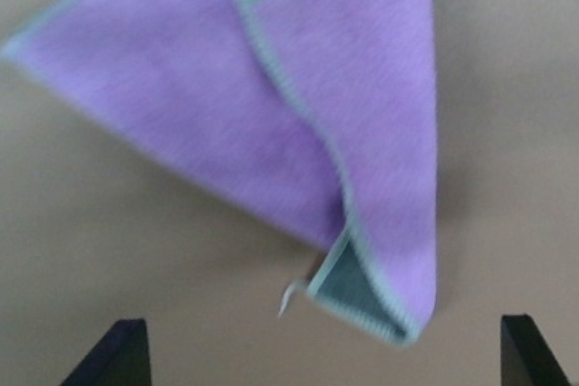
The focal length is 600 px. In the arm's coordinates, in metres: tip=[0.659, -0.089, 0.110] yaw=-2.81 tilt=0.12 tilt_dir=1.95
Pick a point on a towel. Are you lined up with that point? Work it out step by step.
Towel: pixel (240, 26)
Where the gripper would land: (337, 180)
Error right in the picture ~ -0.040 m
Error up in the picture ~ 0.070 m
Picture right, in the arm's axes = (cos(yaw), sin(yaw)) = (cos(-2.81), sin(-2.81)) = (-0.946, -0.326)
Picture up, in the arm's axes = (-sin(yaw), cos(yaw)) = (0.326, -0.946)
Move = error right * picture right + error up * picture up = -0.040 * (-0.946, -0.326) + 0.070 * (0.326, -0.946) = (0.061, -0.053) m
New position = tip + move = (0.659, -0.089) + (0.061, -0.053) = (0.720, -0.142) m
Length of the move = sqrt(0.061**2 + (-0.053)**2) = 0.081 m
Lined up (within 0.02 m)? 0.081 >= 0.02, so no
